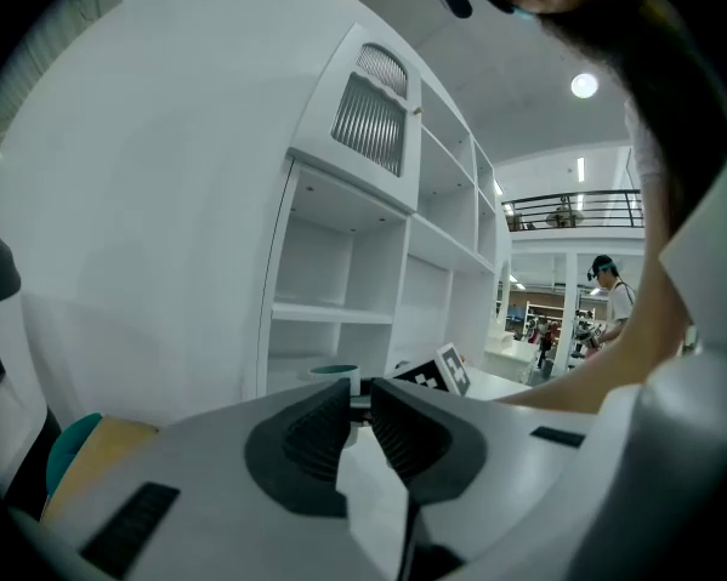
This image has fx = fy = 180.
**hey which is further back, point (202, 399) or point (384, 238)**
point (384, 238)

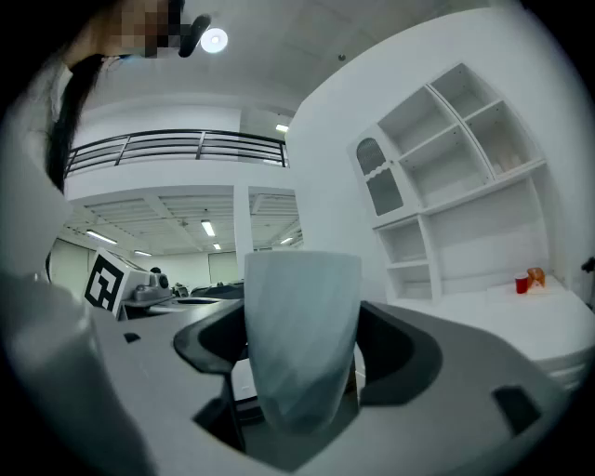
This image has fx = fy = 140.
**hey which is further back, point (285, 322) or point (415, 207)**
point (415, 207)

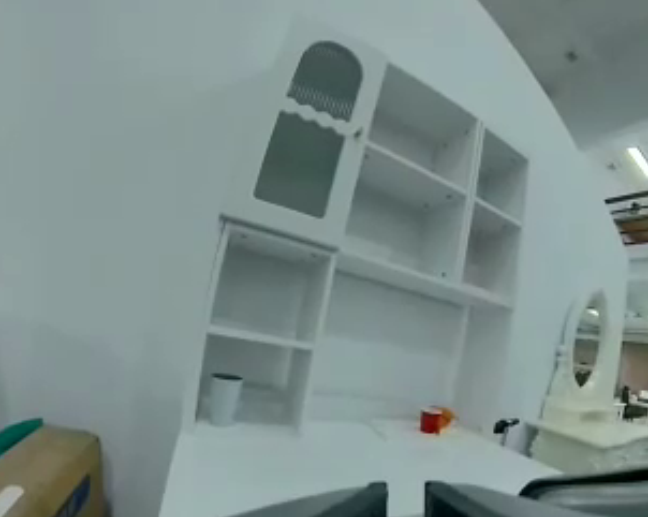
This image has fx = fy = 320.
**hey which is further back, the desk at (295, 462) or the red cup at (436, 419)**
red cup

